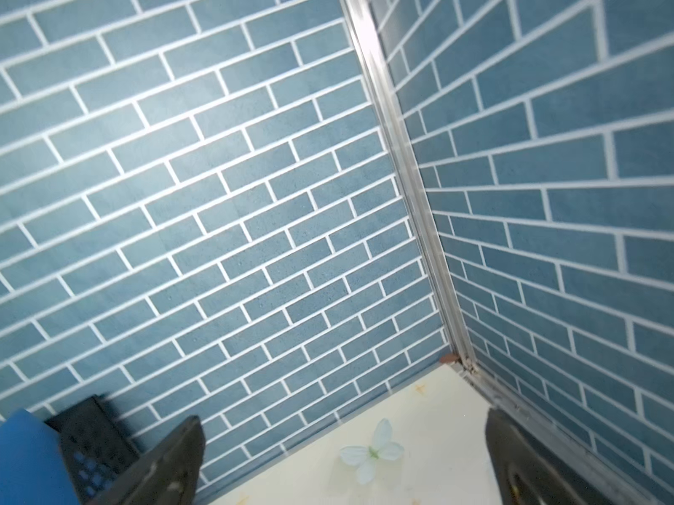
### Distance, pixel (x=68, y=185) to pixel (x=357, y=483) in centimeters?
60.1 cm

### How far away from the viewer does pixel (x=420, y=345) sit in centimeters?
58.7 cm

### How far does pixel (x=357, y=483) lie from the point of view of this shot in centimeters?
44.2 cm

